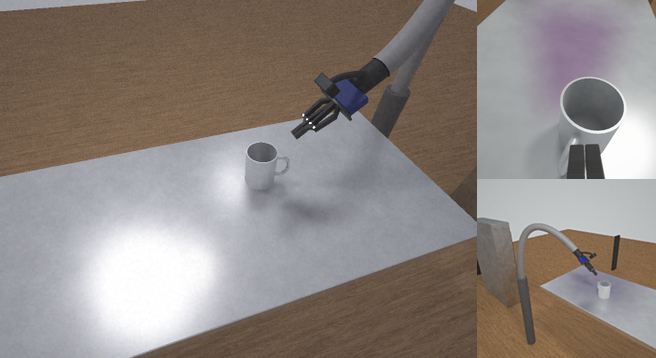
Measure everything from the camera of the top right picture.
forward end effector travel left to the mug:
0.17 meters.
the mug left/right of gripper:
Right.
